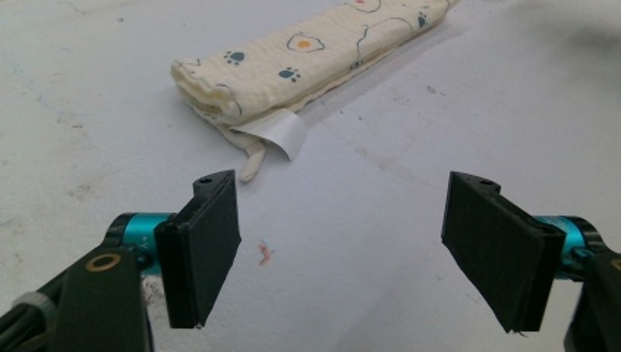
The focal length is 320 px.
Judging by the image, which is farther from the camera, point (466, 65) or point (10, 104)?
point (466, 65)

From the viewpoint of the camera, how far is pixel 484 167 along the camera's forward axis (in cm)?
20.8

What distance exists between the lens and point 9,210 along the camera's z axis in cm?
16.2

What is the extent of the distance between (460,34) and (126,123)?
1.042ft

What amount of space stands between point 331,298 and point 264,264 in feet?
0.12

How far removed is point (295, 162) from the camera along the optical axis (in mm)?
198

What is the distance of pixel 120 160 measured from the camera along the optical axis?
18.7 centimetres

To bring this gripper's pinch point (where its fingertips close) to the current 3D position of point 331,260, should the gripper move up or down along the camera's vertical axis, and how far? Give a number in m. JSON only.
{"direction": "down", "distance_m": 0.035}

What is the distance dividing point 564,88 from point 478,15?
0.451 ft

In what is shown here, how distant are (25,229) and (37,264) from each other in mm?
23

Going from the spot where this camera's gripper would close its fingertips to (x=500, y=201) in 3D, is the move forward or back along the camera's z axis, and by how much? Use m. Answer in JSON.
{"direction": "back", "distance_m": 0.033}

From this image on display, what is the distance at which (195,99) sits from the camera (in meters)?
0.20

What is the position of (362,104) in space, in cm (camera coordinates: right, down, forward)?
(3.9, -5.3, 23.8)

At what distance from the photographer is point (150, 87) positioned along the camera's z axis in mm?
233

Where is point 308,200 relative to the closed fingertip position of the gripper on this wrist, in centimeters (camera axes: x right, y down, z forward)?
(-1.1, 0.6, 6.7)

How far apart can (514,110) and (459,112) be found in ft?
0.16

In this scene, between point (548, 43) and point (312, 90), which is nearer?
point (312, 90)

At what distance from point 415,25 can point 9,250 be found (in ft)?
1.05

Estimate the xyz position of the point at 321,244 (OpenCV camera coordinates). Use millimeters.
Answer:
(6, 35, 164)

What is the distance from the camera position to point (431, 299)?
0.15 metres

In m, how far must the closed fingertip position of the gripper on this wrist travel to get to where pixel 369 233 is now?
0.07

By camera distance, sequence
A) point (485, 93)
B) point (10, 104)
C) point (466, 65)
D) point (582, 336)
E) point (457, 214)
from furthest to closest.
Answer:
point (466, 65) → point (485, 93) → point (10, 104) → point (457, 214) → point (582, 336)

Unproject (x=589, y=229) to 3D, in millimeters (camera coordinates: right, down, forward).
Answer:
(67, 13, 76)

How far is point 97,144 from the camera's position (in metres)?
0.19

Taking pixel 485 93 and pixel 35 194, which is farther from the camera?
pixel 485 93

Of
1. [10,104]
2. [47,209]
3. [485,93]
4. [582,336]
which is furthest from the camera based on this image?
[485,93]

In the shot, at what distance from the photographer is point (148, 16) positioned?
0.30m
